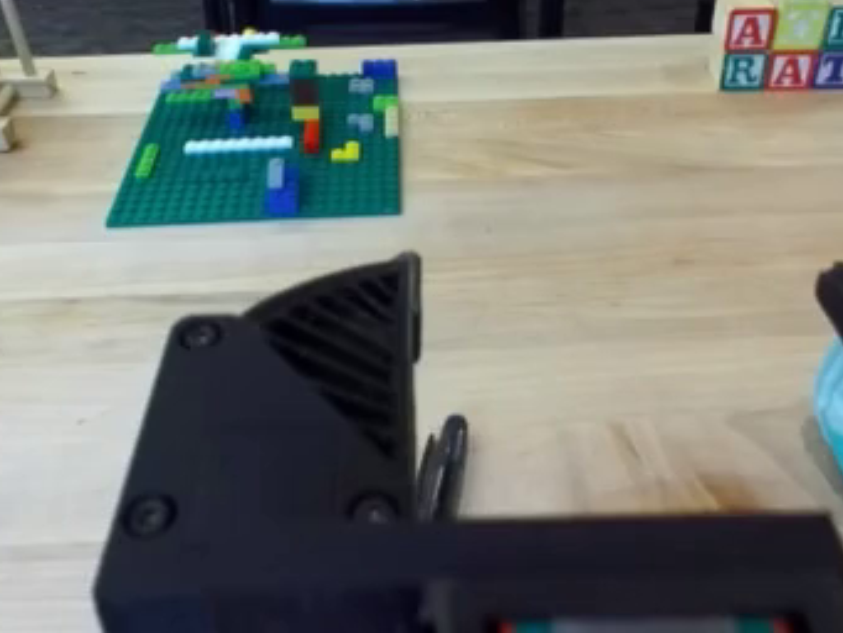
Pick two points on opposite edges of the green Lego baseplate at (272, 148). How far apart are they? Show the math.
Real size: about 15.6 cm
Opposite edges: (131, 155), (398, 143)
Size in pixels = sqrt((398 - 131)^2 + (155 - 143)^2) = 267 px
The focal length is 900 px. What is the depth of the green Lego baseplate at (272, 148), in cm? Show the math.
Distance = focal length * real size / size in pixels = 900 * 15.6 / 267 = 52.6 cm
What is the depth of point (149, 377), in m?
0.39
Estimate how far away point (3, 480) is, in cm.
34.6
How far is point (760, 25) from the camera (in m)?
0.56
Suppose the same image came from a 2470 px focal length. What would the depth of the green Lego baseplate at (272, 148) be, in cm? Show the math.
Distance = focal length * real size / size in pixels = 2470 * 15.6 / 267 = 144.3 cm
